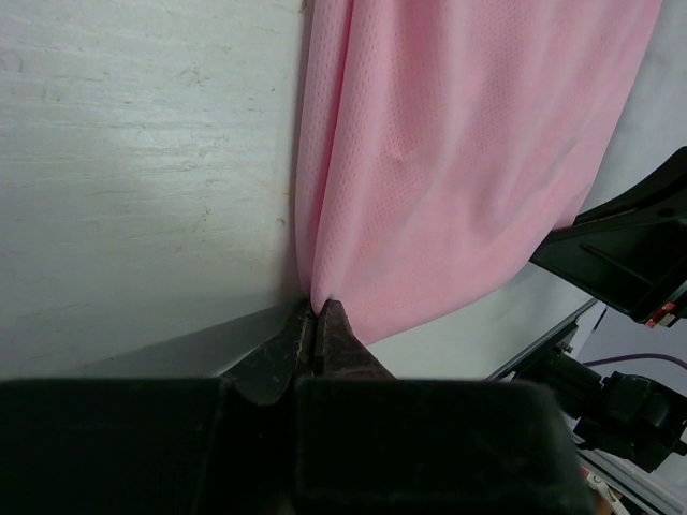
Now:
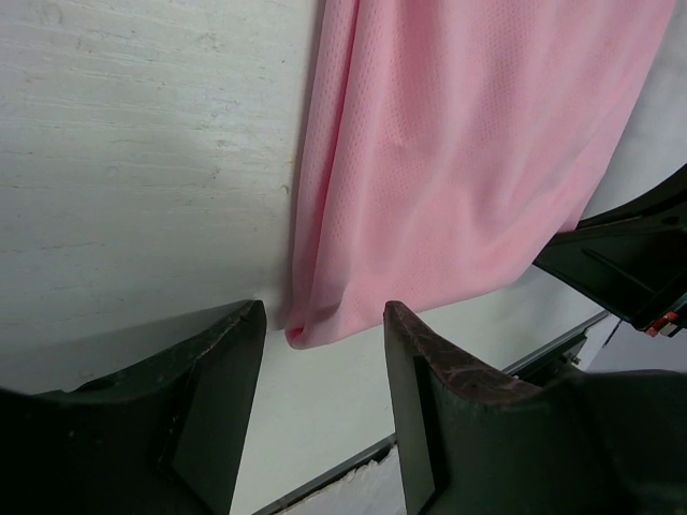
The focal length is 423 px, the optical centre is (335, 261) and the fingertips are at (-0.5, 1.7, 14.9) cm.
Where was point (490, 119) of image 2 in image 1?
[488, 123]
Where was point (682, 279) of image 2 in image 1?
[679, 269]
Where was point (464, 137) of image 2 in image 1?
[463, 144]
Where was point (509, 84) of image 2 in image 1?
[508, 85]
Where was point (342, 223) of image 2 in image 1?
[335, 246]
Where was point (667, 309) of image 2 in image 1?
[665, 300]
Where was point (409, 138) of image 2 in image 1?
[409, 151]
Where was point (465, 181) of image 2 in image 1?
[463, 188]
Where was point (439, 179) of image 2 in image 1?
[437, 188]
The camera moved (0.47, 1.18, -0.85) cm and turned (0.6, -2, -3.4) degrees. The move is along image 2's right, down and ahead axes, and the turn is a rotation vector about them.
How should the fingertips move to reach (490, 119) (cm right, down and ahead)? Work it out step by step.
Same point in image 1: (488, 123)
Lens distortion: small
Corrected for the turn = (488, 123) rotated by (-0.6, 2, 3.4) degrees = (512, 136)
Shift in x = 512 - 490 = 22 px
Pixels from centre = 512 - 335 = 177 px
Depth = (focal length * move right - pixels from centre * move ahead) / shift = (423 * 0.47 - 177 * (-0.85)) / 22 = (198.81 - (-150.45)) / 22 = 349.26 / 22 = 15.9 cm
Right of the camera = (x - centre x) * depth / focal length = (490 - 335) * 15.9 / 423 = 5.8 cm
Down from the camera = (y - centre y) * depth / focal length = (119 - 261) * 15.9 / 423 = -5.3 cm
Offset = (right, down, depth) - fingertips = (5.8, -5.3, 15.9) - (-0.5, 1.7, 14.9) = (6.3, -7.0, 1.0) cm
Is that point where the fingertips would close? no
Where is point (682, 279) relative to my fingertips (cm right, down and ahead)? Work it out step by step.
Same point in image 1: (679, 269)
Lens distortion: small
Corrected for the turn = (679, 269) rotated by (-0.6, 2, 3.4) degrees = (703, 295)
Shift in x = 703 - 682 = 21 px
Pixels from centre = 703 - 335 = 368 px
Depth = (focal length * move right - pixels from centre * move ahead) / shift = (423 * 0.47 - 368 * (-0.85)) / 21 = (198.81 - (-312.8)) / 21 = 511.61 / 21 = 24.4 cm
Right of the camera ≈ 20.3 cm
Down from the camera ≈ 1.0 cm
Offset = (right, down, depth) - fingertips = (20.3, 1.0, 24.4) - (-0.5, 1.7, 14.9) = (20.8, -0.7, 9.5) cm
Is that point where the fingertips would close? no
